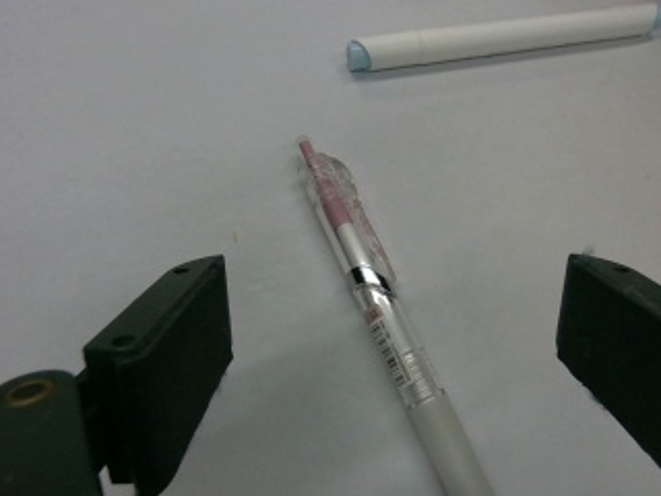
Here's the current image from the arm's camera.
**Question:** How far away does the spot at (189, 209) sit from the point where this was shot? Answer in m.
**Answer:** I'd estimate 0.152 m.

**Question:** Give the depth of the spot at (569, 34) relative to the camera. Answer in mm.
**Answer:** It's 186 mm away.

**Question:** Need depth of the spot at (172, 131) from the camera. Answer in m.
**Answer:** About 0.166 m from the camera.

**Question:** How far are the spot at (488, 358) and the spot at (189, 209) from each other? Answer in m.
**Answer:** My estimate is 0.107 m.

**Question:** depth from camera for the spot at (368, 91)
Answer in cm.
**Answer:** Roughly 17.8 cm.

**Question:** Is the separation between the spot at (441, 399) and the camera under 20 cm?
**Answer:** Yep.

